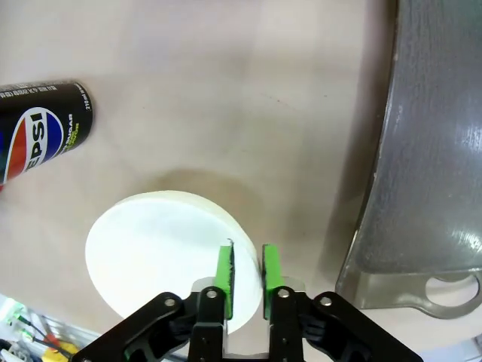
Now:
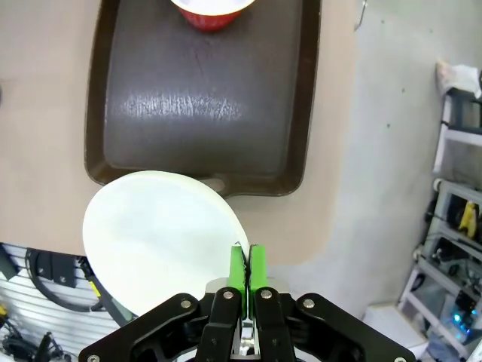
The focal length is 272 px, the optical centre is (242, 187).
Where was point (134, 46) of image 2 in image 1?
[439, 73]
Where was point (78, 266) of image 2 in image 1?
hidden
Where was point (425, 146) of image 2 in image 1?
out of view
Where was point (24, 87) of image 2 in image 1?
[168, 102]
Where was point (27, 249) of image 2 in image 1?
hidden
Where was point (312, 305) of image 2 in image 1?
on the gripper
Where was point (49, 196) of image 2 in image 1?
hidden
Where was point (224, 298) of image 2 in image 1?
on the gripper
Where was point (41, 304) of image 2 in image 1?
hidden
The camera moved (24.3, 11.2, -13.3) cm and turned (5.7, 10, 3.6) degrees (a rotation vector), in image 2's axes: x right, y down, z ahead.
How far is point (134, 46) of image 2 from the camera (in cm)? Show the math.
Same point in image 1: (439, 73)
Lens distortion: too large to triangulate
Estimated depth ≈ 30.0 cm
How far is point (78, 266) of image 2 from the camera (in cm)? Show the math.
Same point in image 1: hidden, so can't triangulate
Estimated depth ≈ 51.8 cm
